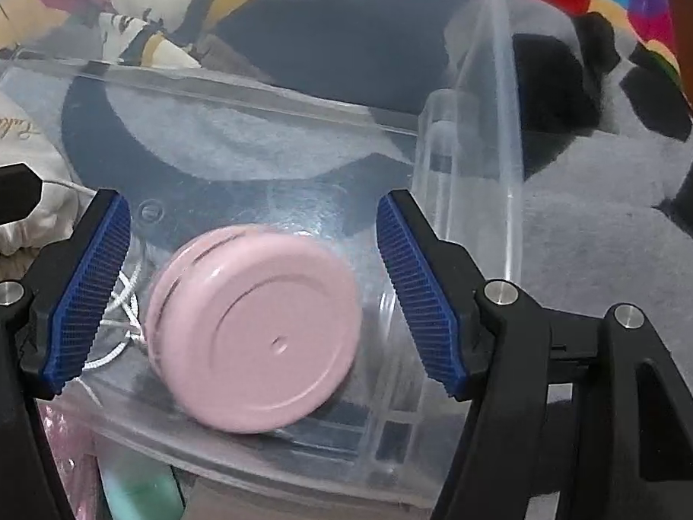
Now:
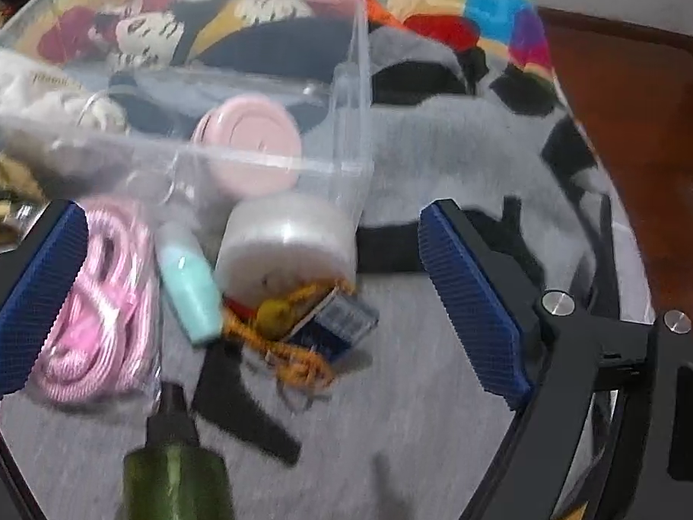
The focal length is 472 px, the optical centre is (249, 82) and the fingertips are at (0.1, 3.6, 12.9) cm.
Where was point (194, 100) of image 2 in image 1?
[189, 138]
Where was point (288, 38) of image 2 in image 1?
[353, 19]
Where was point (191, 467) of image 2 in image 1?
out of view
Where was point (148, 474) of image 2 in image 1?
out of view
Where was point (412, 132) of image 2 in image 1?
[550, 244]
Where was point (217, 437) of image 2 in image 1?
out of view
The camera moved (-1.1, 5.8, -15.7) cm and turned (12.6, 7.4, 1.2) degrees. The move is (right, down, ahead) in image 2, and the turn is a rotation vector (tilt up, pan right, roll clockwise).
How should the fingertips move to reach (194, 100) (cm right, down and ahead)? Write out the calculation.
Match in image 1: (189, 138)
Lens distortion: small
Corrected for the turn = (189, 138) rotated by (-12.6, -7.4, -1.2) degrees = (123, 253)
Shift in y = 253 - 100 = 153 px
Pixels from centre = 253 - 82 = 171 px
Depth = (focal length · move down - pixels from centre · move ahead) / shift = (472 · 5.8 - 171 · (-15.7)) / 153 = (2737.6 - (-2684.7)) / 153 = 5422.3 / 153 = 35.4 cm
Right of the camera = (x - centre x) · depth / focal length = (194 - 249) · 35.4 / 472 = -4.1 cm
Down from the camera = (y - centre y) · depth / focal length = (100 - 82) · 35.4 / 472 = 1.3 cm
From the fingertips = (right, down, depth) - fingertips = (-4.1, 1.3, 35.4) - (0.1, 3.6, 12.9) = (-4.2, -2.3, 22.5) cm
Between the fingers? no
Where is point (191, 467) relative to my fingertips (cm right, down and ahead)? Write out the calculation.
Match in image 1: out of view, so can't triangulate
Depth by eye ≈ 12.8 cm
Right of the camera ≈ -2.1 cm
Down from the camera ≈ 14.0 cm
From the fingertips = (right, down, depth) - fingertips = (-2.1, 14.0, 12.8) - (0.1, 3.6, 12.9) = (-2.2, 10.4, -0.1) cm
Between the fingers? no
